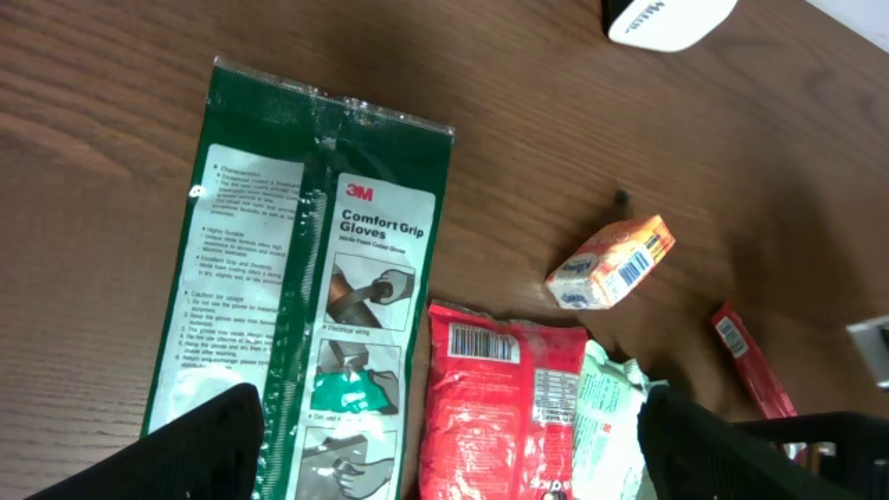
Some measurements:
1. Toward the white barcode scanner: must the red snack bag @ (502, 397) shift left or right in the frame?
right
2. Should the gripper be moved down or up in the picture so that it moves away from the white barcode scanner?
down
